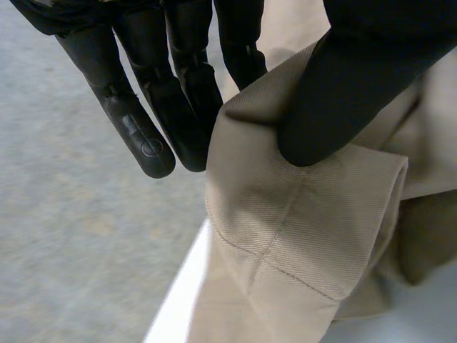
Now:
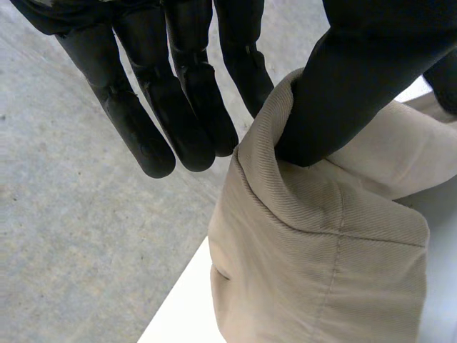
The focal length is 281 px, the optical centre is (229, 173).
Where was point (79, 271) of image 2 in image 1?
[78, 206]
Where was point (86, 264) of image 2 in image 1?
[85, 196]
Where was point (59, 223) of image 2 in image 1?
[36, 143]
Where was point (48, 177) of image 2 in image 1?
[4, 78]
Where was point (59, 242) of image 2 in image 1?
[42, 169]
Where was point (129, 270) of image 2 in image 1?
[145, 200]
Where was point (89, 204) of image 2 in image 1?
[73, 113]
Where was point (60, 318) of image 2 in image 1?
[65, 266]
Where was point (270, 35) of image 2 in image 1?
out of view
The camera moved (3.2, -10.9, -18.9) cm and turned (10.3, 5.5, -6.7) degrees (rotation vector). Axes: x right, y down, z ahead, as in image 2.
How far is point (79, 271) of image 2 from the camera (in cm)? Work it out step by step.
Same point in image 1: (78, 206)
Lens distortion: small
Corrected for the turn = (78, 206) rotated by (-10.3, -5.5, 6.7) degrees = (29, 241)
Shift in x = 29 − 79 = -50 px
Pixels from centre = 29 − 229 = -200 px
Depth = (focal length × move right − pixels from centre × move ahead) / shift = (281 × 3.2 − (-200) × (-18.9)) / (-50) = (899.2 − 3780) / (-50) = -2880.8 / (-50) = 57.6 cm
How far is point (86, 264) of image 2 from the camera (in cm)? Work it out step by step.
Same point in image 1: (85, 196)
Lens distortion: small
Corrected for the turn = (85, 196) rotated by (-10.3, -5.5, 6.7) degrees = (40, 231)
Shift in x = 40 − 86 = -46 px
Pixels from centre = 40 − 229 = -189 px
Depth = (focal length × move right − pixels from centre × move ahead) / shift = (281 × 3.2 − (-189) × (-18.9)) / (-46) = (899.2 − 3572.1) / (-46) = -2672.9 / (-46) = 58.1 cm
